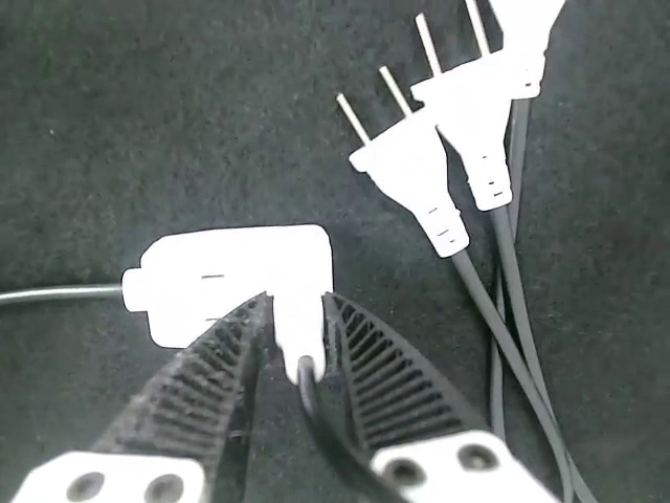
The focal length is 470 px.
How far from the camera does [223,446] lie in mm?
80

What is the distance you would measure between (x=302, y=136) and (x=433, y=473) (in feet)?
0.286

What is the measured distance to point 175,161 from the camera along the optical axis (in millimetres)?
129

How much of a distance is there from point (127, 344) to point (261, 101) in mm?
84

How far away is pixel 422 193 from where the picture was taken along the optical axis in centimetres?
12.6

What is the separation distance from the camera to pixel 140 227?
13.5cm

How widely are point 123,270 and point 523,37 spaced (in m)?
0.125

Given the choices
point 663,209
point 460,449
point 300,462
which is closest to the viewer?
point 460,449

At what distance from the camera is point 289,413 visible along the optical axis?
15.5cm

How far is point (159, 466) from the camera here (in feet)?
0.243

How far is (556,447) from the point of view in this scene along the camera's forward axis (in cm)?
15.8

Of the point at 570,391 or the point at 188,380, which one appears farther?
the point at 570,391

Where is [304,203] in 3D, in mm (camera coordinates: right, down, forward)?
(-7, -12, 134)

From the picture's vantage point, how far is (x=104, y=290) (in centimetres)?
14.0

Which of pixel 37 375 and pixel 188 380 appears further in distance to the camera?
pixel 37 375

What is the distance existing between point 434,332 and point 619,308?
57mm

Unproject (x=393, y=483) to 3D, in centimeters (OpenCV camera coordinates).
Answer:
(1.0, 3.7, 7.4)

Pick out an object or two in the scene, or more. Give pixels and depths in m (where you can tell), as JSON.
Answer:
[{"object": "dark cable", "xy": [313, 402]}, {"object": "wider white socket block", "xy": [236, 275], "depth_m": 0.127}]
